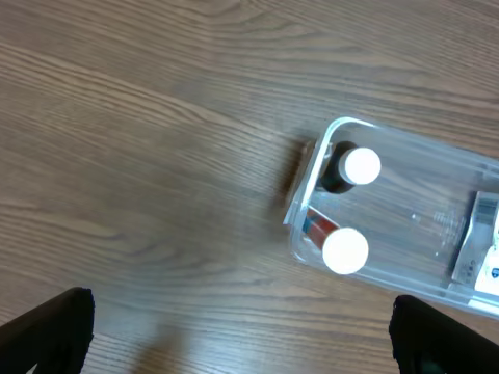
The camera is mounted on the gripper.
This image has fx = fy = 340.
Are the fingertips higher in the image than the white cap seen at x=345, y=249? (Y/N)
N.
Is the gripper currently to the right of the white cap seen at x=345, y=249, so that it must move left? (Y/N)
N
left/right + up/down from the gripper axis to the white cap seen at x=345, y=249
0.077 meters right, 0.078 meters down.
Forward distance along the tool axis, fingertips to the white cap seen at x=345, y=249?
Roughly 0.132 meters.
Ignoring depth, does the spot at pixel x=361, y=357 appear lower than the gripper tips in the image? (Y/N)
Y.
